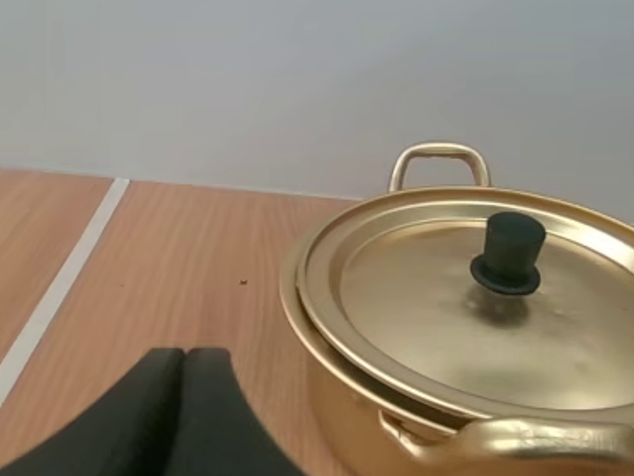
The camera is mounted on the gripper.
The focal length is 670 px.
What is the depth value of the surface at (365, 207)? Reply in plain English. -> Around 33.5 cm.
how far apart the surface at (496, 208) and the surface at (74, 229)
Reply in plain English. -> Roughly 26.6 cm in a straight line.
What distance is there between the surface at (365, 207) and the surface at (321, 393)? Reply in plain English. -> The distance is about 10.0 cm.
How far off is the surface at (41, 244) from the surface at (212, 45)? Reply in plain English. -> I get 17.2 cm.
